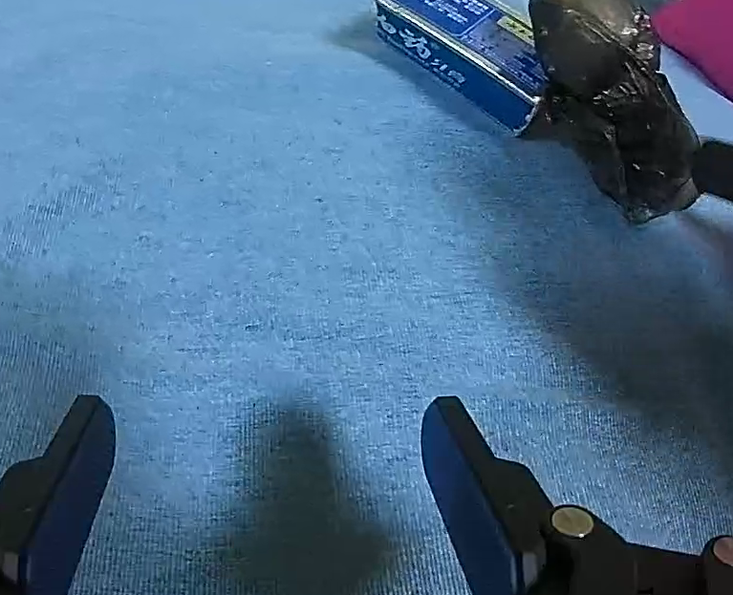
quick q: the spot at pixel (261, 395) farther from cam than the spot at pixel (50, 124)? Return a boolean.
Answer: False
Which one is closer up, the spot at pixel (624, 286) or the spot at pixel (265, 548)?
Answer: Pretty sure it's the spot at pixel (265, 548).
From the spot at pixel (624, 286), how far is the spot at pixel (50, 124)?
Answer: 24.7 centimetres or so.
what is distance of the spot at pixel (160, 499) to the camera
Answer: 13.8 centimetres from the camera.
what is distance of the spot at pixel (556, 241) to the camera
Answer: I'd estimate 22.9 centimetres.
